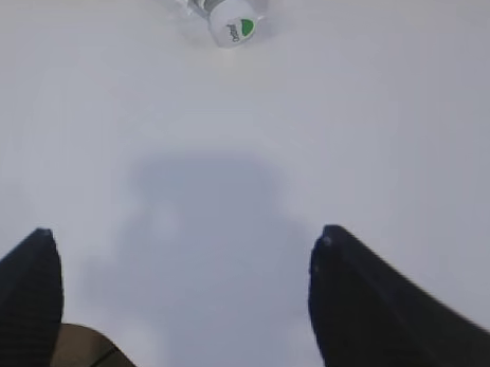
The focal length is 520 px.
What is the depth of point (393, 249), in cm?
31.3
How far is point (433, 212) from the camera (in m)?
0.317
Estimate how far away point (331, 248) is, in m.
0.104
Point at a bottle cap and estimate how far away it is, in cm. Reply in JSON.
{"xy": [233, 18], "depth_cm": 35.6}
